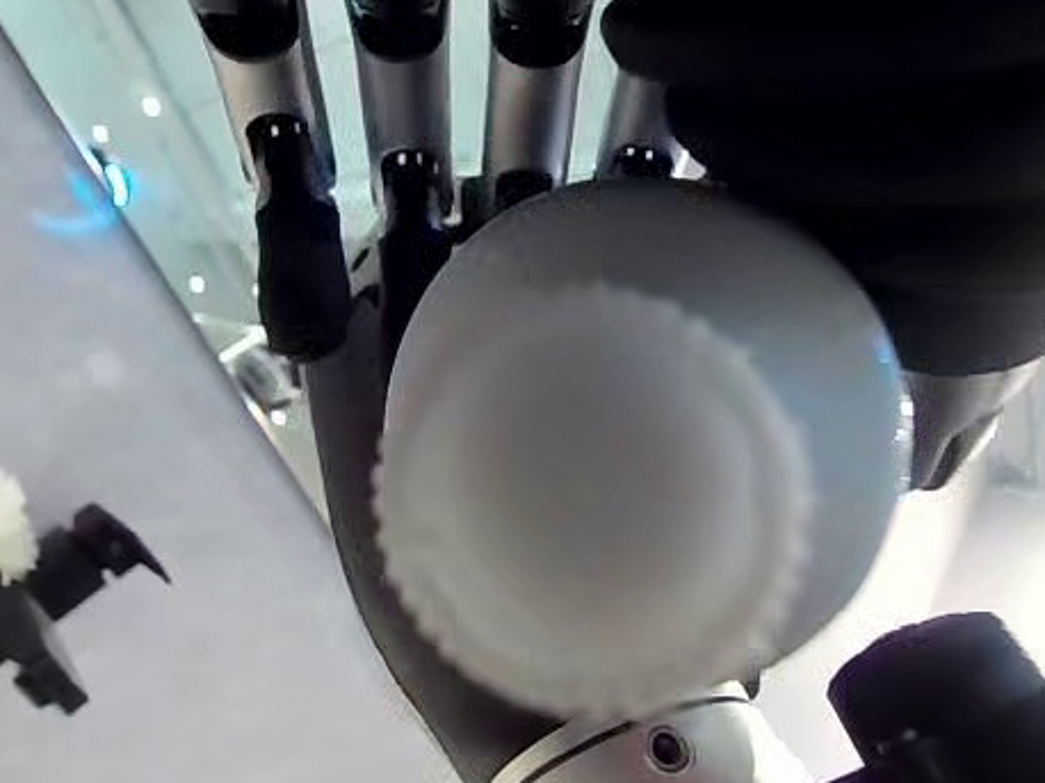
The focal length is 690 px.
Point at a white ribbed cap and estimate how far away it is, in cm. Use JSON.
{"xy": [596, 491], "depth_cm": 9.6}
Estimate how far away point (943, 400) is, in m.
0.113
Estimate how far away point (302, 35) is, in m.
0.135
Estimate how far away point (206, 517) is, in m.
0.516
